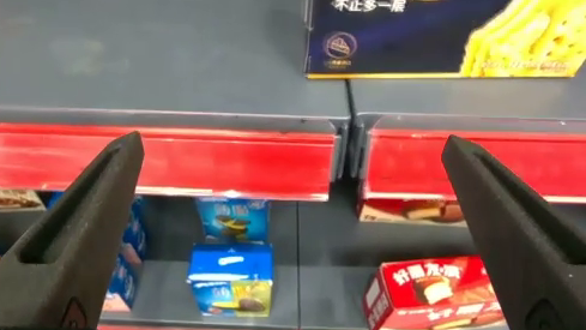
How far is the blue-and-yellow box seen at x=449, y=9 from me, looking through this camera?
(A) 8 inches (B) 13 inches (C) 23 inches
(A)
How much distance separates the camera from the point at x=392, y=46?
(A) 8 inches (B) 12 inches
(A)
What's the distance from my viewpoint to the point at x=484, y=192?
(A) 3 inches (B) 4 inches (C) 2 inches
(B)
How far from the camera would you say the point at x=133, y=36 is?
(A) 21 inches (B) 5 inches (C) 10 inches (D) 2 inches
(C)
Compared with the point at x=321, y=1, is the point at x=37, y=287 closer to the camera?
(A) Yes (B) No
(A)
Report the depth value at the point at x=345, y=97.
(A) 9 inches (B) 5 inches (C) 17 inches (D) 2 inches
(A)
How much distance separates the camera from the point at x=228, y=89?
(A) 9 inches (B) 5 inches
(A)
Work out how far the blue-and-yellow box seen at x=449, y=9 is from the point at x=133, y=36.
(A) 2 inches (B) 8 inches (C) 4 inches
(B)
